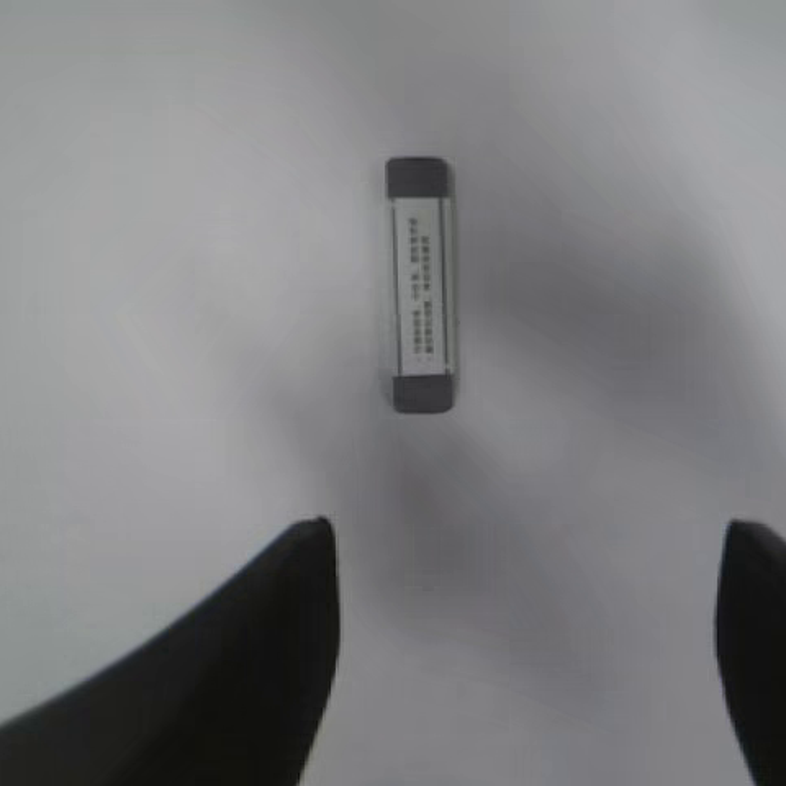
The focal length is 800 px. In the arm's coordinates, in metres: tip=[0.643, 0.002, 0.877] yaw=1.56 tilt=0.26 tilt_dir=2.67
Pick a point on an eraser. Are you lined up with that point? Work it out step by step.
Eraser: at (421, 287)
Going straight down, the gripper lands at: (479, 446)
Gap right in the picture ≈ -0.014 m
Gap up in the picture ≈ 0.043 m
Picture right, in the arm's axes = (cos(yaw), sin(yaw)) = (cos(1.56), sin(1.56)) = (0.011, 1.000)
Picture up, in the arm's axes = (-sin(yaw), cos(yaw)) = (-1.000, 0.011)
Move = gap right × picture right + gap up × picture up = -0.014 × (0.011, 1.000) + 0.043 × (-1.000, 0.011) = (-0.043, -0.014) m
Target = tip + move = (0.643, 0.002) + (-0.043, -0.014) = (0.600, -0.012) m
Length of the move = √((-0.043)² + (-0.014)²) = 0.045 m
Lined up (within 0.02 m)? 0.045 ≥ 0.02, so no
